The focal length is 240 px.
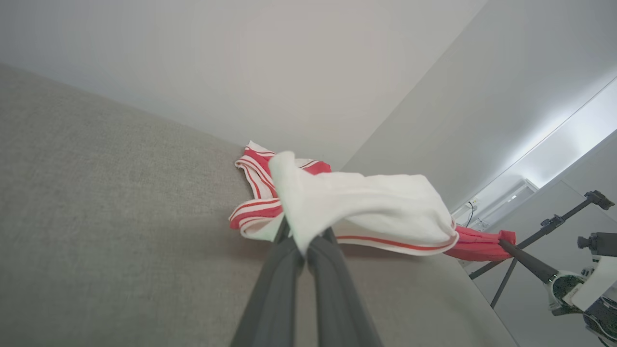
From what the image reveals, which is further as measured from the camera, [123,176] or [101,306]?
[123,176]

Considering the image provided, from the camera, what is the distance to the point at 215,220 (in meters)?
0.235

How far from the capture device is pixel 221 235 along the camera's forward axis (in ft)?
0.743

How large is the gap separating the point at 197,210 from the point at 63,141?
0.137 m

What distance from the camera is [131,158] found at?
0.784 ft

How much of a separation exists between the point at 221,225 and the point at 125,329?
0.107 meters

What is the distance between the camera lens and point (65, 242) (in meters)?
0.154

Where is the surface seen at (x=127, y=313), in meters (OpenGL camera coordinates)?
(-0.115, -0.095, -0.145)

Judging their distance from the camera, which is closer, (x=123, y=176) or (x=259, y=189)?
(x=123, y=176)

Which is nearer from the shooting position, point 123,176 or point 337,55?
point 123,176

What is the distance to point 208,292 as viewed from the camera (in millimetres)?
182

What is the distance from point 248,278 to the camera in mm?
209

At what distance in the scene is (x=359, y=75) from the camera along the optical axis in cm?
59.0

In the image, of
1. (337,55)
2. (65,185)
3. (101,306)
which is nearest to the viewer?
(101,306)

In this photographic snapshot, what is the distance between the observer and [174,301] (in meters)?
0.165

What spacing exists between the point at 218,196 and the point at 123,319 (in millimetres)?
136

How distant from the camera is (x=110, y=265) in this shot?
159 millimetres

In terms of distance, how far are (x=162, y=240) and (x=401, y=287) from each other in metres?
0.311

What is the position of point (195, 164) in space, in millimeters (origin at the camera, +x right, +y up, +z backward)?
(-134, 1, -284)

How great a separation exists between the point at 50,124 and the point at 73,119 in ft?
0.071

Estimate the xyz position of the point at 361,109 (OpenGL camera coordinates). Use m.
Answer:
(0.153, 0.155, -0.656)

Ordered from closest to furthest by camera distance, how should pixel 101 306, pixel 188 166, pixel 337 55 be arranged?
pixel 101 306, pixel 188 166, pixel 337 55

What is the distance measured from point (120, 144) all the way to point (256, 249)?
181 millimetres
